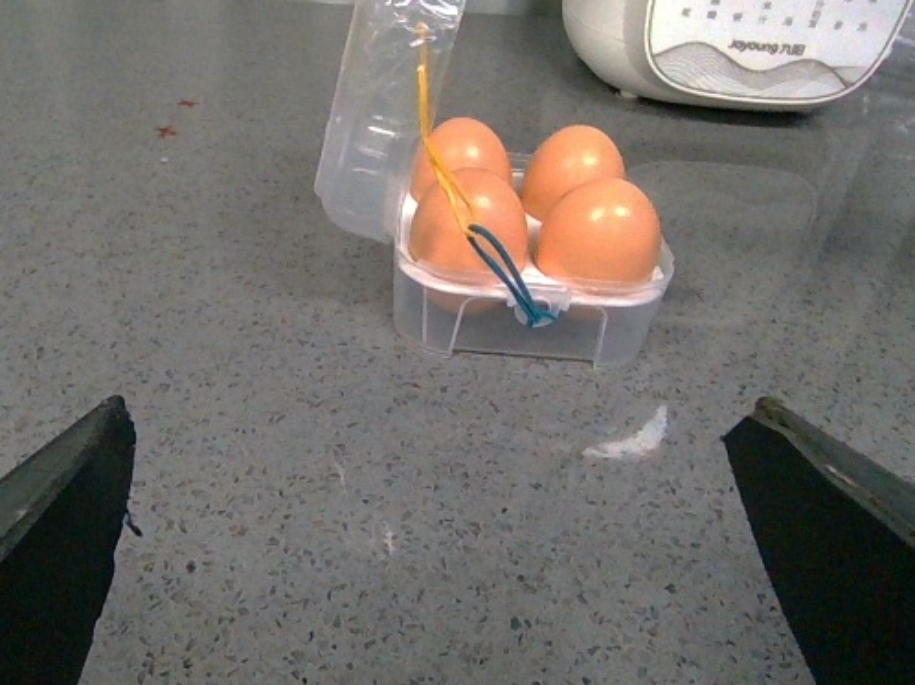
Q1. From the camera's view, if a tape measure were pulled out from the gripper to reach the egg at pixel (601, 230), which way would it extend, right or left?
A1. right

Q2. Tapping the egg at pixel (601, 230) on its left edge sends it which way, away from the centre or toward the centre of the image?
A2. away from the centre

